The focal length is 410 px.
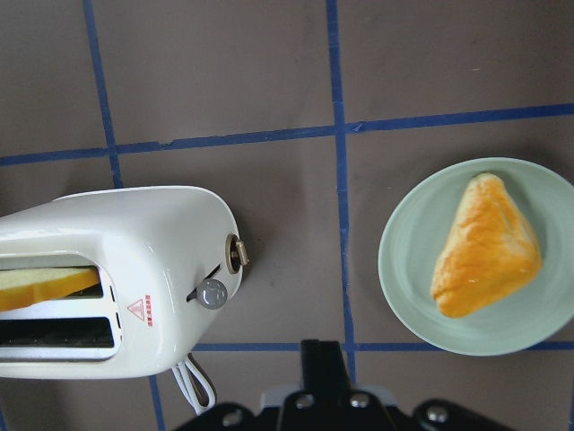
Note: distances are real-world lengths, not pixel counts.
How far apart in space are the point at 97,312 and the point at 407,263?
290mm

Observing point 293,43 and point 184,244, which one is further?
point 293,43

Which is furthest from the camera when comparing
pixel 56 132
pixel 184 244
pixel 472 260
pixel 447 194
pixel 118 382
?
pixel 118 382

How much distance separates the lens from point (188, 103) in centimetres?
42.7

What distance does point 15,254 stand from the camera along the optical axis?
0.305m

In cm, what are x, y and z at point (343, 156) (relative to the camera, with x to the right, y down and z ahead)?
(5.2, -5.6, 41.6)

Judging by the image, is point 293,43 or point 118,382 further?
point 118,382

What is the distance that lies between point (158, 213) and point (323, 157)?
0.565ft

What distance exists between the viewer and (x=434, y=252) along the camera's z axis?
0.422 metres

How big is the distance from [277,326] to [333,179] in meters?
0.181

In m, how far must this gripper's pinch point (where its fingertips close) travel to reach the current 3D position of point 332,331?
0.315

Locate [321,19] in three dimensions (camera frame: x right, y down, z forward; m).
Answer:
(0.027, -0.181, 0.388)

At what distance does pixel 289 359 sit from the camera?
0.481 m

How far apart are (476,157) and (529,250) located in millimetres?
98

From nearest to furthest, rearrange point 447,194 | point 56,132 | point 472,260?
point 472,260, point 447,194, point 56,132

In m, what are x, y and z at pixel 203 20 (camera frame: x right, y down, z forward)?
(-0.087, -0.188, 0.404)

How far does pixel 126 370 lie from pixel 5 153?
0.315 metres

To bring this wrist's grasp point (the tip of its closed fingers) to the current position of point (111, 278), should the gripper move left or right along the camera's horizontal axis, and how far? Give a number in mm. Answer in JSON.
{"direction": "left", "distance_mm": 141}

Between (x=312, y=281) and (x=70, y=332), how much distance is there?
23.5 centimetres

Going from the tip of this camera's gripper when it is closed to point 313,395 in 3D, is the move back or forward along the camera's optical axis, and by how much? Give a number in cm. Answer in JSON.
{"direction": "back", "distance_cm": 4.6}

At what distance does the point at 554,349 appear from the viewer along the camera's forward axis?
0.431 metres

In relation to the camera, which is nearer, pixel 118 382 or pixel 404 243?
pixel 404 243

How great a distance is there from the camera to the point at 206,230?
14.59 inches

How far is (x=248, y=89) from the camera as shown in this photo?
1.359 ft

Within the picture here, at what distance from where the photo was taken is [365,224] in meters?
0.430

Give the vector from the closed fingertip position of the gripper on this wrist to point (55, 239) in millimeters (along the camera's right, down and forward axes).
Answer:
(-183, -41, 141)

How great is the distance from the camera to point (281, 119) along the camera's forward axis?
41.7 centimetres
